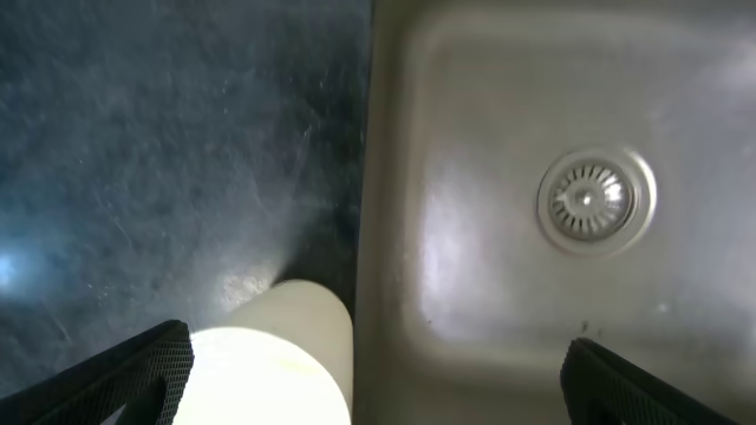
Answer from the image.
<question>Is the round drain @ 597,193 beyond where the jaws end up after a 40 centimetres advance along their pointing direction? Reply YES or NO.</question>
<answer>NO</answer>
<question>How big is the sideways gap from the hand to the round drain @ 597,193, and which way? Reply in plain English.</question>
<answer>The off-center distance of the round drain @ 597,193 from the gripper centerline is 22.7 centimetres to the right.</answer>
